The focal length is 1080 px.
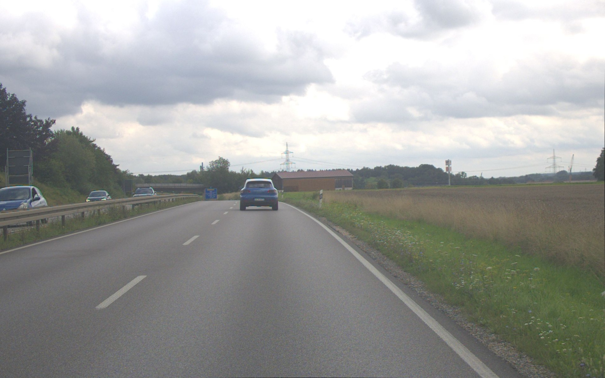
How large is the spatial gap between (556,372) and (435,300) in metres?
4.95

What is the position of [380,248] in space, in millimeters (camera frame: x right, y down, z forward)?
(1732, 1356, 23418)

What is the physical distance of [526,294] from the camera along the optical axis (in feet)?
40.9

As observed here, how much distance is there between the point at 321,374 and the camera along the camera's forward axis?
330 inches

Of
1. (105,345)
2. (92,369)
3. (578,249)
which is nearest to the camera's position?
(92,369)

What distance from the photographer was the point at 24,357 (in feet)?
29.7

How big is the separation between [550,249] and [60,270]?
9.63m

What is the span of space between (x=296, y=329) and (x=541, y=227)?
12.5m

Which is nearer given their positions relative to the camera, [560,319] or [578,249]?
[560,319]

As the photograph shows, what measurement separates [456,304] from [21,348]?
17.8 feet

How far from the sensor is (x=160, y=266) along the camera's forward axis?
18171 millimetres

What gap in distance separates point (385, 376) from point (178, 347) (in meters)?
2.20

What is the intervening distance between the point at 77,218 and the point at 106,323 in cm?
2501

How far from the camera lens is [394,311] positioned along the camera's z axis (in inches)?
486

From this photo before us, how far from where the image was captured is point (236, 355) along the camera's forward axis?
30.4 ft

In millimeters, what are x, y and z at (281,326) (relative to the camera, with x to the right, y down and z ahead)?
(-197, 1448, 11160)

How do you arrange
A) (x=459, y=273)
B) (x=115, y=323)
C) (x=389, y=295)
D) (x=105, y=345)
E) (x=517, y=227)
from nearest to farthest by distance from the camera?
(x=105, y=345), (x=115, y=323), (x=389, y=295), (x=459, y=273), (x=517, y=227)

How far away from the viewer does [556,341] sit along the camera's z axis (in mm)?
9334

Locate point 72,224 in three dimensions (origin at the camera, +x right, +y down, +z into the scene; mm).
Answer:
(-6902, 1181, 32688)

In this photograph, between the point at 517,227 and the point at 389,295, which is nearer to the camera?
the point at 389,295

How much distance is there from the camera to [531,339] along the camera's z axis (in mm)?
9779

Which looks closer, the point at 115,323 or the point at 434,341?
the point at 434,341

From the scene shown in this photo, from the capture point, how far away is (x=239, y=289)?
14613 millimetres
